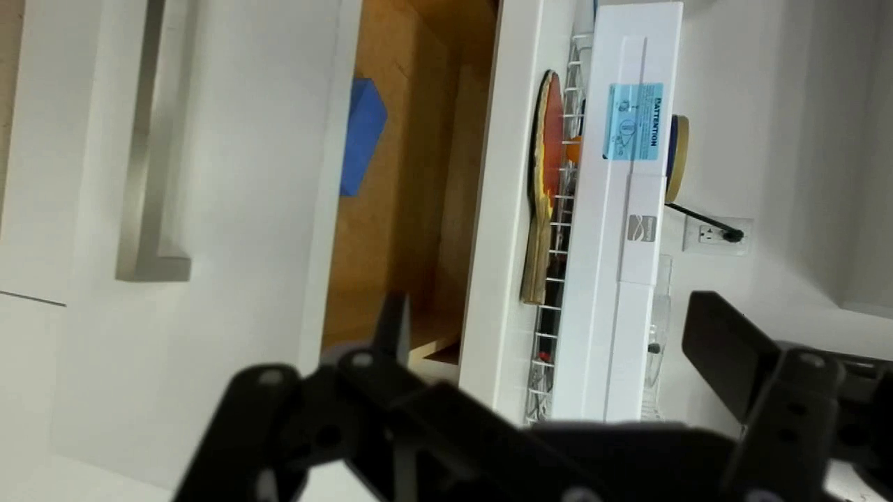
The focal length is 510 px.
If the blue sponge at (367, 117) tows the light-blue label at (633, 100) behind it, which way is the pair heading in the image, right or left?

Left.

The arm sets a ruler down so it separates the blue sponge at (367, 117) from the light-blue label at (633, 100). Which side of the ruler is the light-blue label at (633, 100) on in the image, right or left?

Right.

